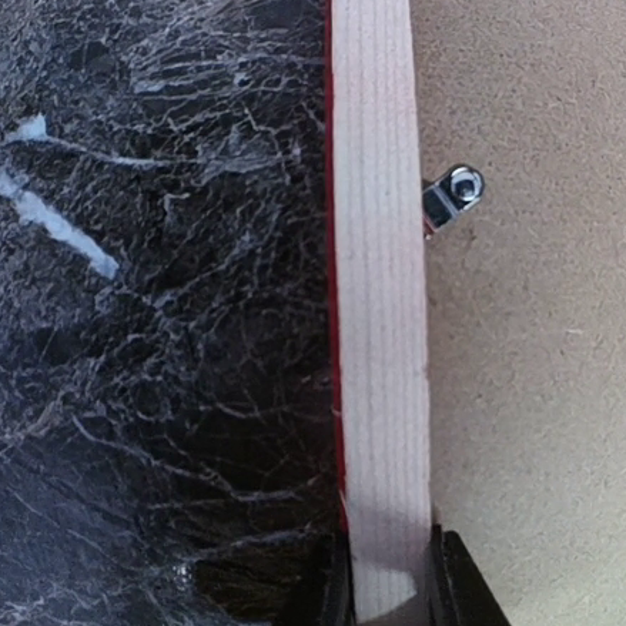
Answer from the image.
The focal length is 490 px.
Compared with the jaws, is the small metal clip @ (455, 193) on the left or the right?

right

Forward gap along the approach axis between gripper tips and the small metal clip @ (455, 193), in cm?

approximately 4 cm

